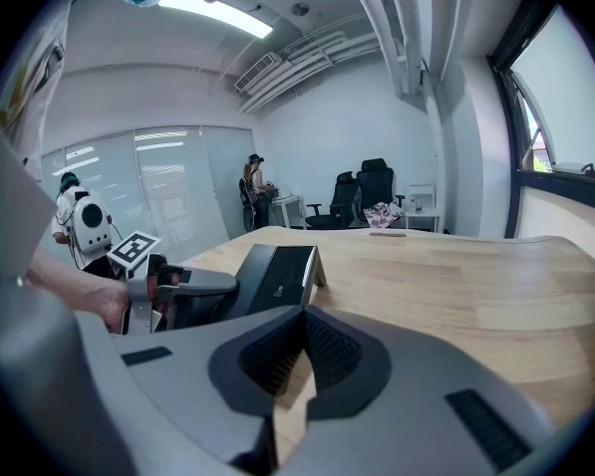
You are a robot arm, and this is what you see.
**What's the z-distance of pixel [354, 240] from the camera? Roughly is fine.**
Roughly 45cm from the viewpoint.

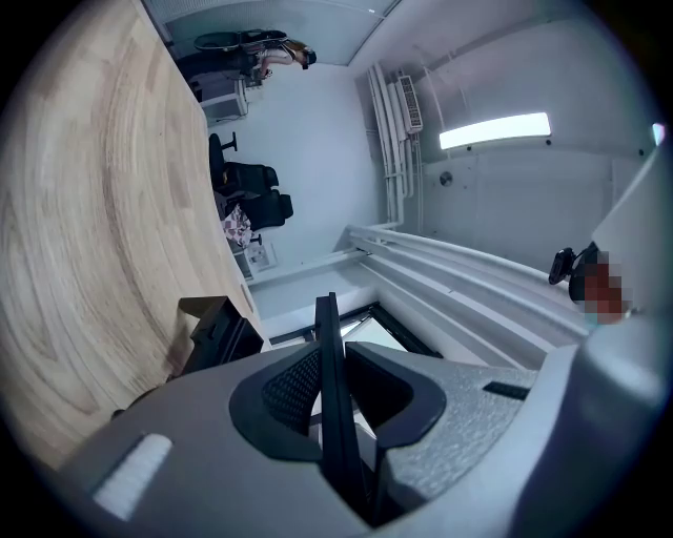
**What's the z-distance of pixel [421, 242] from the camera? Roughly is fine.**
Roughly 130cm from the viewpoint.

